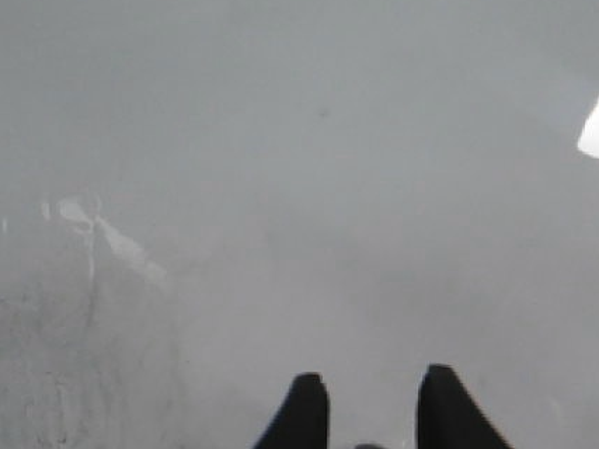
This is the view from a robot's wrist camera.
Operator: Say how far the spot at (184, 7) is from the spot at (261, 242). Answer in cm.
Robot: Around 10.2 cm, point to point.
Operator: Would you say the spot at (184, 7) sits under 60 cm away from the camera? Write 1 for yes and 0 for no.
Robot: 1
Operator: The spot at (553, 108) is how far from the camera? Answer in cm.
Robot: Estimated at 21.8 cm.
